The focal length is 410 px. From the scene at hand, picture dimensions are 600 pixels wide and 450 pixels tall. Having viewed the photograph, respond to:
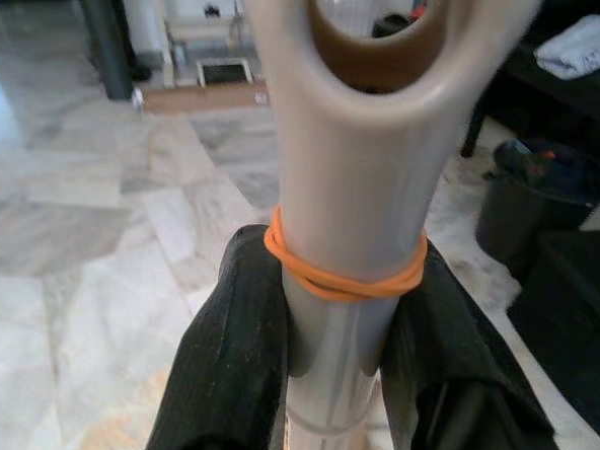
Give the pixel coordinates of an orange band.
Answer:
(351, 288)

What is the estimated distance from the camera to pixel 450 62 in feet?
0.234

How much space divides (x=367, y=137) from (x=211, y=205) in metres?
1.320

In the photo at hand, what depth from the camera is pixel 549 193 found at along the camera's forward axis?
3.318ft

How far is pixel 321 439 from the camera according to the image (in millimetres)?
104

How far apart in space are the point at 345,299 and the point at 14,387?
1.073m

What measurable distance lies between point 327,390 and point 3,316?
3.901 ft

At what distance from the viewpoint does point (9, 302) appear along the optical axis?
103.7 cm

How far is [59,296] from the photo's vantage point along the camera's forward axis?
1056mm

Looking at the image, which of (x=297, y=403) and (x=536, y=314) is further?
(x=536, y=314)

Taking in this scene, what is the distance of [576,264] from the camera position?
873 mm

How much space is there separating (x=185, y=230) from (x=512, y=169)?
3.084 ft

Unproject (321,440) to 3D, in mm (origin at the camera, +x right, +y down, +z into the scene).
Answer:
(5, 54, 104)

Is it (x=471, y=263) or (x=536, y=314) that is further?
(x=471, y=263)

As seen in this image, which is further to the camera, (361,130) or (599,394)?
(599,394)

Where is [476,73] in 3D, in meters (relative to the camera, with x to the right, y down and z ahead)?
(0.031, -0.026, 0.071)

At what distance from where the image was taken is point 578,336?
2.818 feet

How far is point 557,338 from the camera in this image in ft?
2.979
